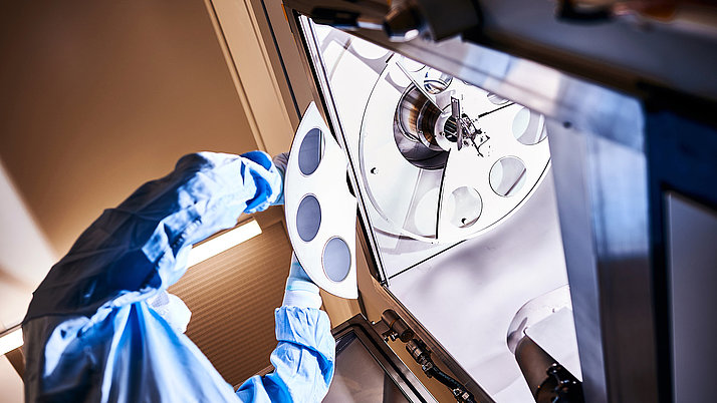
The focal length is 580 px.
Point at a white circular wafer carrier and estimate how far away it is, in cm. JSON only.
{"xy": [320, 207], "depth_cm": 126.5}
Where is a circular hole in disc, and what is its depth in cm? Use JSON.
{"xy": [310, 151], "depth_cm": 125.4}
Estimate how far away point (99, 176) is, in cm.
188.4
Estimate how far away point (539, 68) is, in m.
0.652
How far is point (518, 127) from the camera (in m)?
1.577
